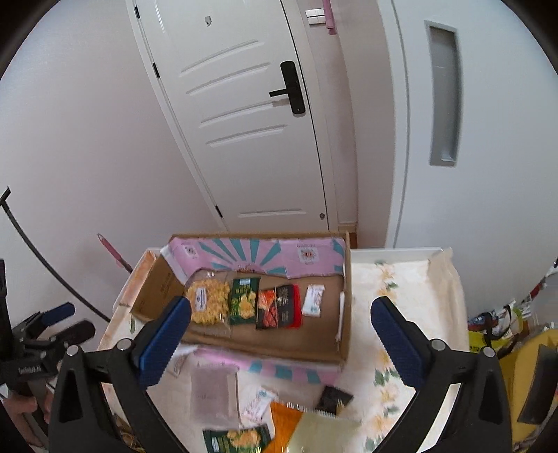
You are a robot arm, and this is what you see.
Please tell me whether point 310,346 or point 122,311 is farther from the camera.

point 122,311

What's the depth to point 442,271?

10.1 inches

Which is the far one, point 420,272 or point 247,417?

point 420,272

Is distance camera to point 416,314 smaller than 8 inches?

no

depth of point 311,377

9.1 inches

